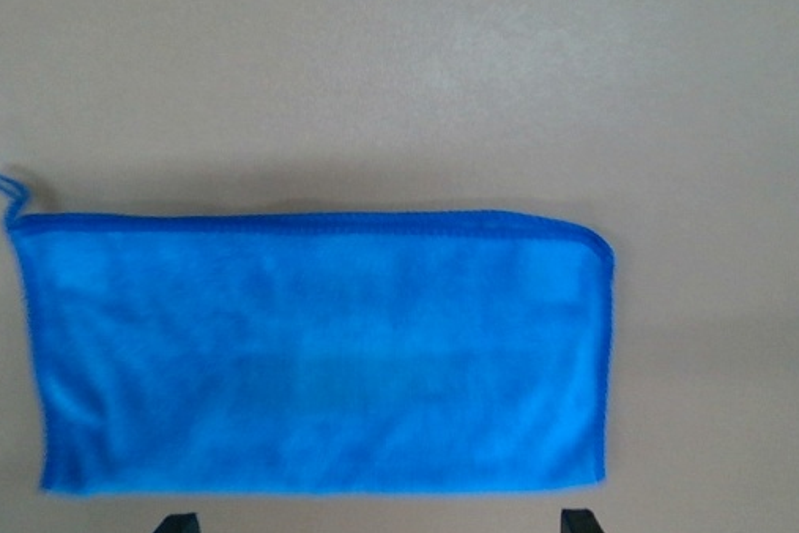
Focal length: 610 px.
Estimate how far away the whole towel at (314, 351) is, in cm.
30.5
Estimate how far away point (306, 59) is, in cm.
27.0
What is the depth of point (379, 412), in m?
0.317
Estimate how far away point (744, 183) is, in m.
0.291
